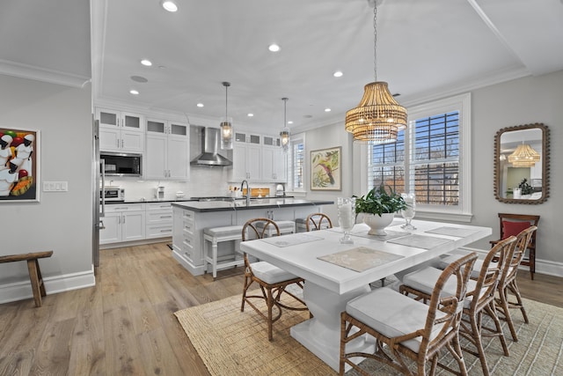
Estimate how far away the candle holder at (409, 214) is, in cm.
246.1
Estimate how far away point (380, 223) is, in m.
2.156
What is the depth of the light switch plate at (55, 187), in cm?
289.3
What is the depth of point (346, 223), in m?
1.917
